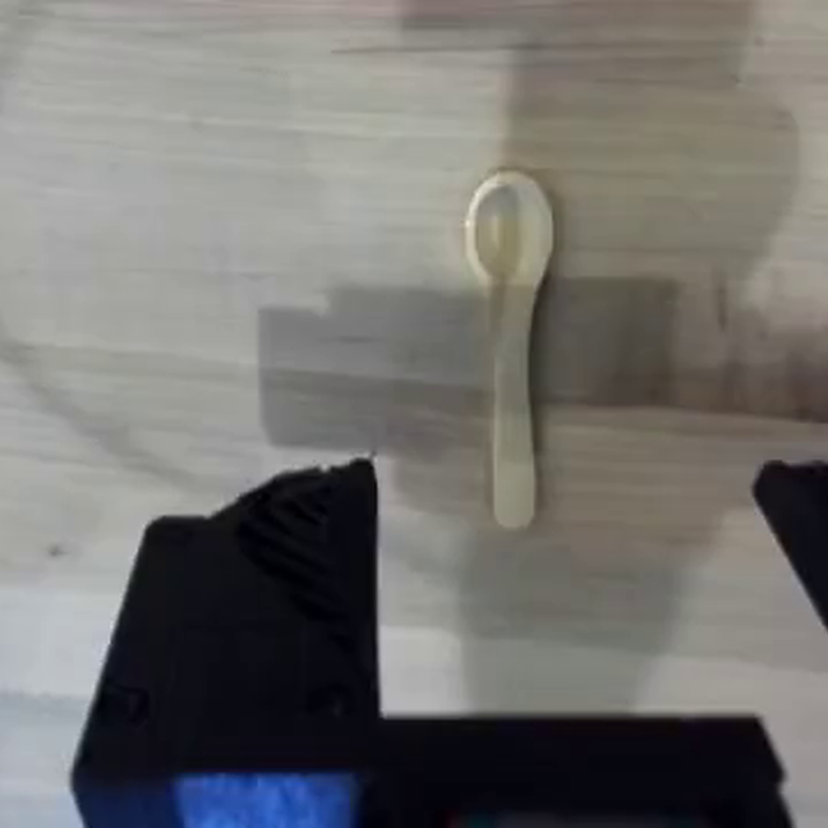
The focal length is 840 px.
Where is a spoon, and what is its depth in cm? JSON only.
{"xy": [511, 219], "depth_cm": 24.0}
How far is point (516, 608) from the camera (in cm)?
29.1
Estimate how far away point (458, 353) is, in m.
0.257
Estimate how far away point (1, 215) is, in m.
0.248
